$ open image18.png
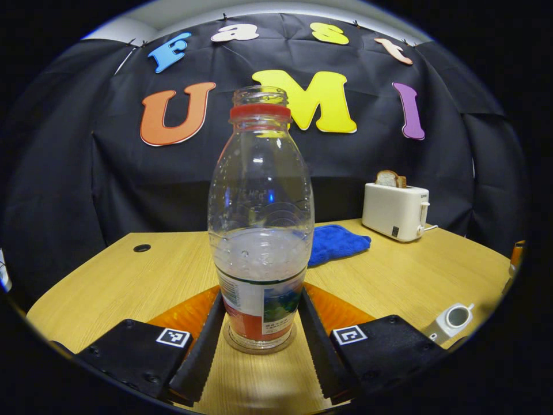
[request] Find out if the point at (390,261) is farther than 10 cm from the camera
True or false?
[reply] True.
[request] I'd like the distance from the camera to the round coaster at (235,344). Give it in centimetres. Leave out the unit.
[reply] 12.8
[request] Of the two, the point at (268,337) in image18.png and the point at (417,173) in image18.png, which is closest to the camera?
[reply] point at (268,337) in image18.png
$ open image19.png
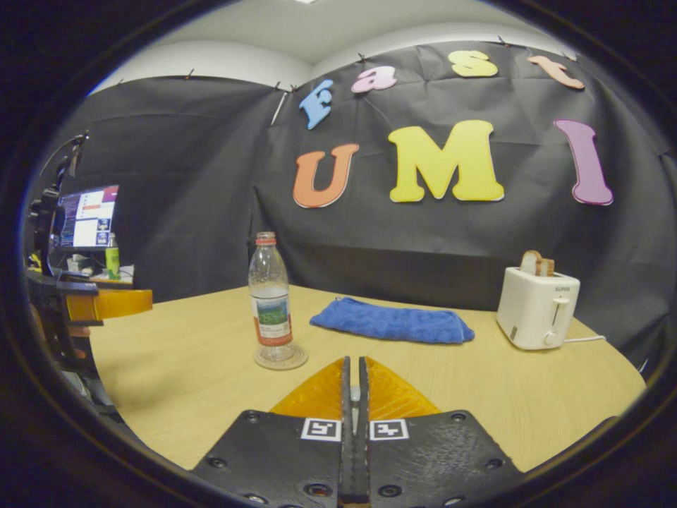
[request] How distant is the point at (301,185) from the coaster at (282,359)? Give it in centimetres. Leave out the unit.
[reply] 99.3
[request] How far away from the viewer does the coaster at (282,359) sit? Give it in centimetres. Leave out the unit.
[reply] 32.6
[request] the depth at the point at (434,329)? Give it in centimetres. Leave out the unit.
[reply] 41.6
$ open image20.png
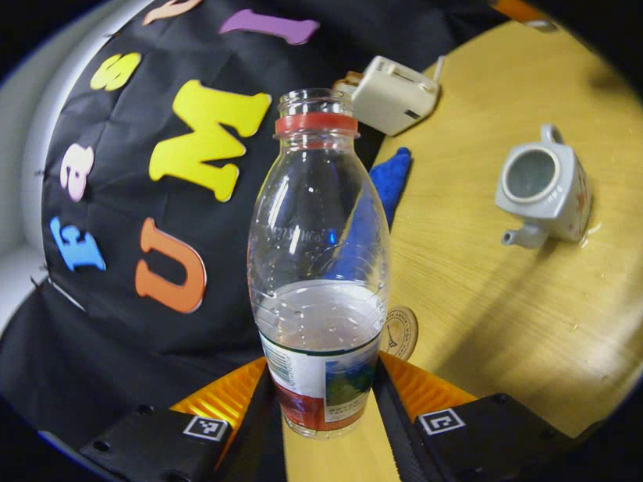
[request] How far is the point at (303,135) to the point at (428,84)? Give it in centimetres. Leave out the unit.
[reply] 43.8
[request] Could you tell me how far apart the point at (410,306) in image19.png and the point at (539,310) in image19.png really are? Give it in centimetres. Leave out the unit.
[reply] 44.2
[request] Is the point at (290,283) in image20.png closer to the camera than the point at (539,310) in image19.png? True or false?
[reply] True.
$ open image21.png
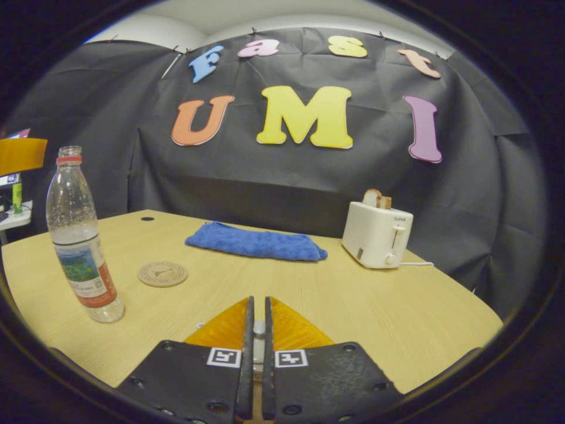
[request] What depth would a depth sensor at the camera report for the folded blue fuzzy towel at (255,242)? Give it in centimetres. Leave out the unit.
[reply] 46.1
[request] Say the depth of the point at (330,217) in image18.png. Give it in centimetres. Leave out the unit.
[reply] 57.0
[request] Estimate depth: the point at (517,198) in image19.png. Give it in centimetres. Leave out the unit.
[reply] 50.4
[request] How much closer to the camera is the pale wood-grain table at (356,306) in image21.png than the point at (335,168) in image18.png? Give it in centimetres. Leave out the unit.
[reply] 26.5
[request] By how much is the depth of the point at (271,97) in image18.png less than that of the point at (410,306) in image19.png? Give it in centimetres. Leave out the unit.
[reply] 62.8
